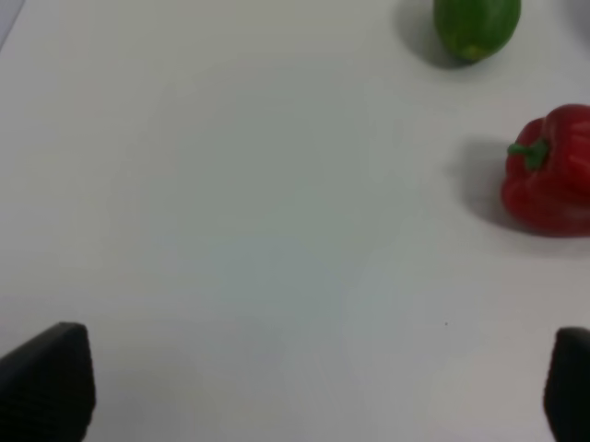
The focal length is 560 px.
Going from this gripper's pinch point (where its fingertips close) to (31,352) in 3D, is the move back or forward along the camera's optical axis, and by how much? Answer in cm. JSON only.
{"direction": "back", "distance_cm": 1.9}

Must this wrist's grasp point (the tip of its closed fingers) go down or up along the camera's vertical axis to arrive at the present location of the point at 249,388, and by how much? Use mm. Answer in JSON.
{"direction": "down", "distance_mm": 71}

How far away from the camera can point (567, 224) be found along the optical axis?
1.214 feet

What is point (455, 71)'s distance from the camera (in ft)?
1.547

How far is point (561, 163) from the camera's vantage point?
13.27 inches

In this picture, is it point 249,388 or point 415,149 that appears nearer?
point 249,388

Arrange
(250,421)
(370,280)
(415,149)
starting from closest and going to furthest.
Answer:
(250,421) → (370,280) → (415,149)

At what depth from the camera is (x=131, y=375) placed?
347 millimetres

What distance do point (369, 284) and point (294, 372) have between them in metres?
0.079

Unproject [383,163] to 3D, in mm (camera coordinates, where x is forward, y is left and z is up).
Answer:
(426, -64, 47)

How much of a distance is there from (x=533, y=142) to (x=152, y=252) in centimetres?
26.5

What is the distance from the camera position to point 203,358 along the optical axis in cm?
35.4

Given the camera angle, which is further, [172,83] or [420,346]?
[172,83]

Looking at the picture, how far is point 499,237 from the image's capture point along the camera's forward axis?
402 millimetres

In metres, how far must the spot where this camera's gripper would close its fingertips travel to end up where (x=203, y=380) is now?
0.242

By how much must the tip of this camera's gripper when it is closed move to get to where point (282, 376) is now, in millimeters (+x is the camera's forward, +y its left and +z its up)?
(227, 14, -65)

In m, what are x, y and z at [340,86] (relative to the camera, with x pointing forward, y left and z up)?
(0.459, -0.033, 0.114)

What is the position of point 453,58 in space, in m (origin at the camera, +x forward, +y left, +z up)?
(0.478, -0.130, 0.141)

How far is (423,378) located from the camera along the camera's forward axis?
352 mm

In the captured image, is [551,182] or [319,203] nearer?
[551,182]

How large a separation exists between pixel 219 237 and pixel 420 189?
0.153 m

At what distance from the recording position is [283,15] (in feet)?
1.620

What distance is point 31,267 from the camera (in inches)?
14.75

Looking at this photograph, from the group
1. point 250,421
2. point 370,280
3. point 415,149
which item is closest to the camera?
point 250,421

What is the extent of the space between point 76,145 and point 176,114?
7.7cm

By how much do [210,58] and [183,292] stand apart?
20.5 cm

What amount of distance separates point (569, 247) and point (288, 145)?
0.216 meters
